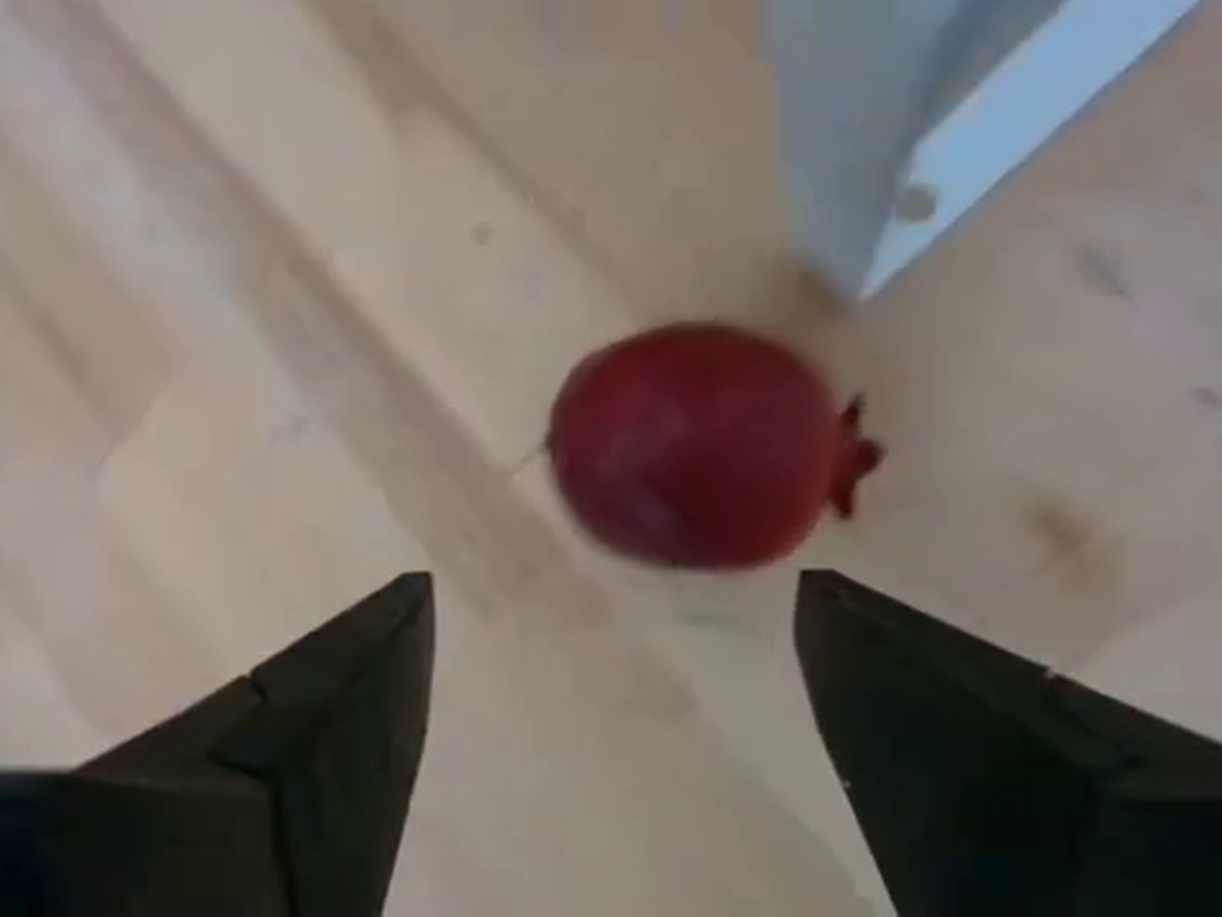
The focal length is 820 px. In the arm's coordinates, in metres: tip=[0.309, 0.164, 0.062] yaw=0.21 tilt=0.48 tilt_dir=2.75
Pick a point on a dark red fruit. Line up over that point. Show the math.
Dark red fruit: pixel (709, 454)
Going straight down, the gripper lands at: (661, 572)
Error right in the image: about 0.007 m
Error up in the image: about 0.020 m
Image right, in the arm's axes = (cos(yaw), sin(yaw)) = (cos(0.21), sin(0.21)) = (0.978, 0.208)
Image up, in the arm's axes = (-sin(yaw), cos(yaw)) = (-0.208, 0.978)
Move = error right * image right + error up * image up = 0.007 * (0.978, 0.208) + 0.020 * (-0.208, 0.978) = (0.003, 0.021) m
New position = tip + move = (0.309, 0.164) + (0.003, 0.021) = (0.312, 0.185) m
Distance to move = sqrt(0.003^2 + 0.021^2) = 0.021 m
Lined up already (within 0.02 m)? 0.021 >= 0.02, so no
